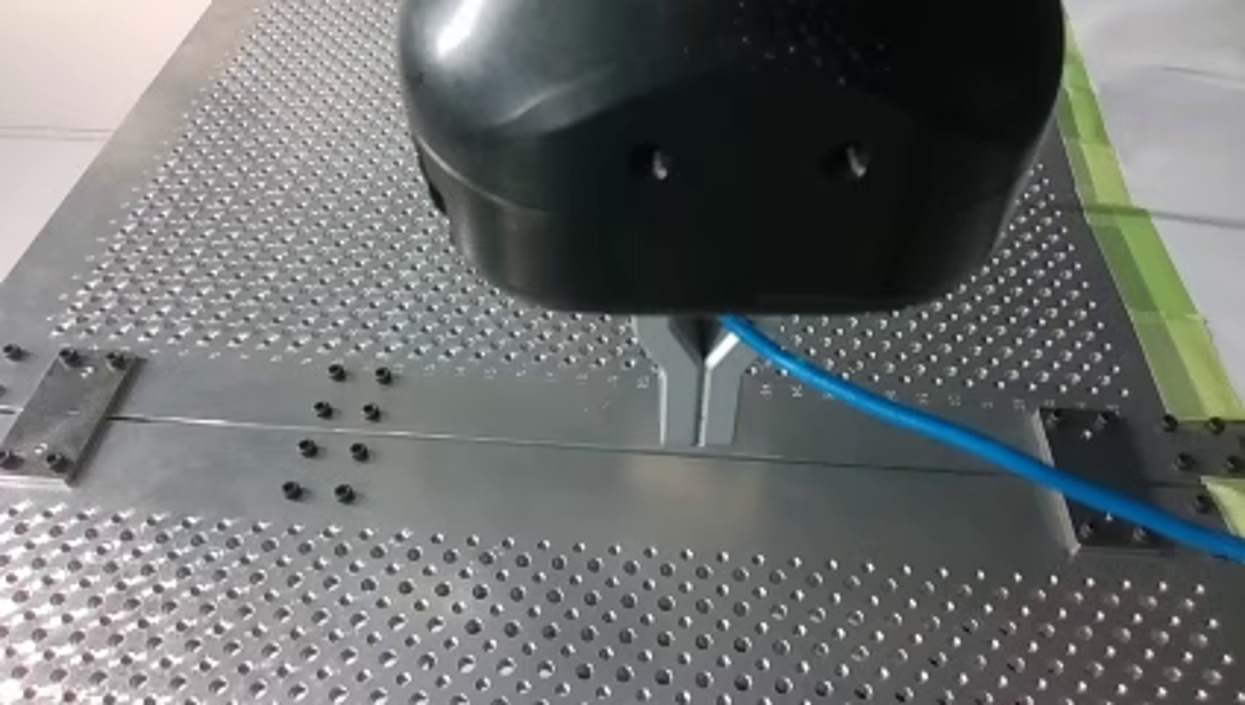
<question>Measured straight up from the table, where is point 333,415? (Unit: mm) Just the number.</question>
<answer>0</answer>
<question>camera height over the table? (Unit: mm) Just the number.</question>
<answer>438</answer>
